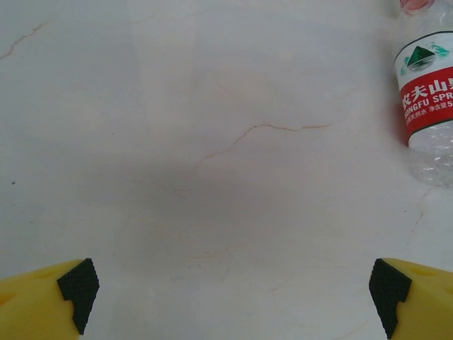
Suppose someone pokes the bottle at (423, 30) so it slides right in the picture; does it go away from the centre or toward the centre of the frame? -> away from the centre
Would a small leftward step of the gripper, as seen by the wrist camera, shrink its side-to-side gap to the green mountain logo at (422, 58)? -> no
